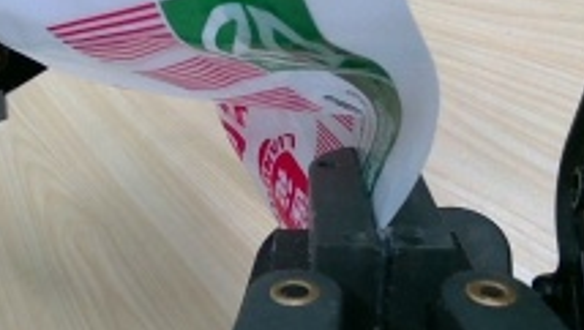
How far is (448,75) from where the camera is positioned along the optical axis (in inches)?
13.27

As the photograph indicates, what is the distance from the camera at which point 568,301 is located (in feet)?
0.39

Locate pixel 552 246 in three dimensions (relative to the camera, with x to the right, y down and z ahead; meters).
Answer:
(0.108, 0.034, 0.242)

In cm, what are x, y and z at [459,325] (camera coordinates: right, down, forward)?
(1.9, 1.8, 6.6)

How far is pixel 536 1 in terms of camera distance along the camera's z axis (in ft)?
1.18

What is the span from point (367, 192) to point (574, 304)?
53 millimetres

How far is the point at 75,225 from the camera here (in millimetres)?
346

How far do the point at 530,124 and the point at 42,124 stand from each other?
334 mm

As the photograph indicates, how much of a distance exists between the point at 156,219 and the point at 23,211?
0.10 meters

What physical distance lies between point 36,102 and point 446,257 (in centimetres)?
44.4

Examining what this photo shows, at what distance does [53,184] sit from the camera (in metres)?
0.38

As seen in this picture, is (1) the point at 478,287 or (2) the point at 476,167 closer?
(1) the point at 478,287

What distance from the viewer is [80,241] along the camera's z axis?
0.33m

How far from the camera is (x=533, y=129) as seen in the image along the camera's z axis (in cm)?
28.8

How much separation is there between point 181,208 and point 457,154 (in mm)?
150

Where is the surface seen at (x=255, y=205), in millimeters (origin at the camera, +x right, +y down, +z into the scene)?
(-19, 21, 313)

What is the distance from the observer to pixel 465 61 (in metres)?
0.34

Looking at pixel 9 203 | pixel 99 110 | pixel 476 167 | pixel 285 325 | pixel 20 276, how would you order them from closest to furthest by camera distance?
1. pixel 285 325
2. pixel 476 167
3. pixel 20 276
4. pixel 9 203
5. pixel 99 110

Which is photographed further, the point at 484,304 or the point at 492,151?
the point at 492,151

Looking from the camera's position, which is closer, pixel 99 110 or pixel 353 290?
pixel 353 290

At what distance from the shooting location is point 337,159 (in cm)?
11.1

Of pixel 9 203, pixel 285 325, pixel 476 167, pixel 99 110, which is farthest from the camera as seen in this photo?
pixel 99 110

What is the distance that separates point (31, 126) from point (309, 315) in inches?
16.58
